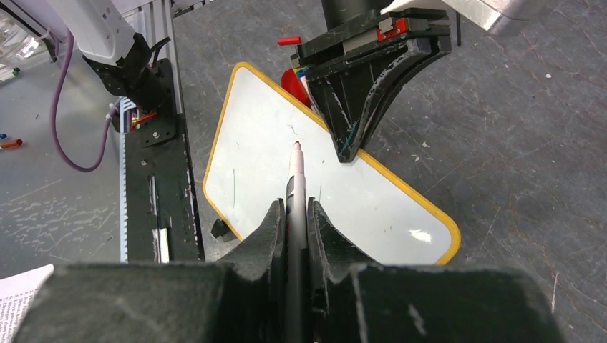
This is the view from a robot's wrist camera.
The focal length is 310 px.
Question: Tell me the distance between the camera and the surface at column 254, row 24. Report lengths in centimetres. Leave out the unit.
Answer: 61.6

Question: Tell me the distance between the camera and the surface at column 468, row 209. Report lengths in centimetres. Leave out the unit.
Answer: 39.2

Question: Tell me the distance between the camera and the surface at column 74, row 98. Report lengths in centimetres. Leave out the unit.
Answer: 64.6

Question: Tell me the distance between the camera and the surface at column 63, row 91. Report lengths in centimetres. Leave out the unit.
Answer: 66.4

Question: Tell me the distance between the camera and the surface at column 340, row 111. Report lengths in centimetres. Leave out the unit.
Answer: 25.6

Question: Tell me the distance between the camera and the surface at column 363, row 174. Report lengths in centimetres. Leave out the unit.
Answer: 28.4

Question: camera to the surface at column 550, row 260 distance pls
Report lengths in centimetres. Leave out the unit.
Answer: 35.0

